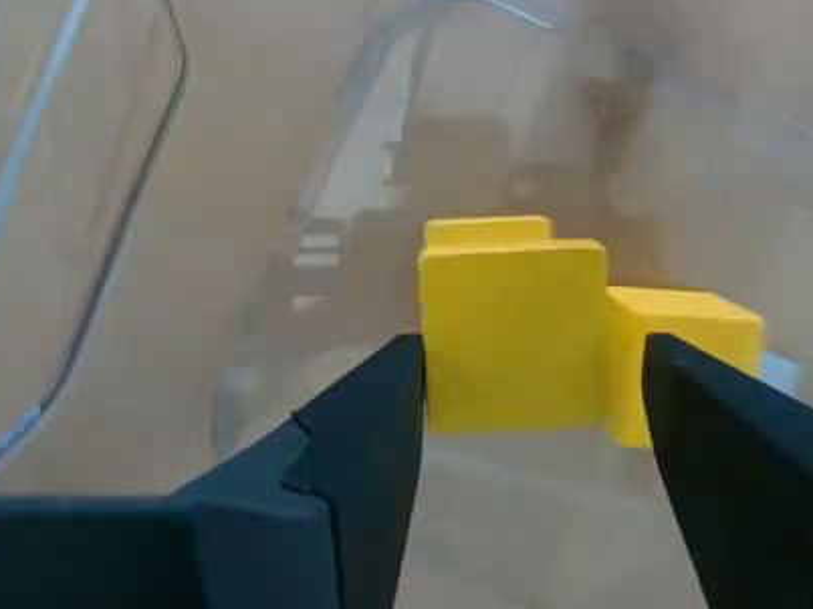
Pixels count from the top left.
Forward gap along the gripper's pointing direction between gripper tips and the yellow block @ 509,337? The yellow block @ 509,337: 1 cm.
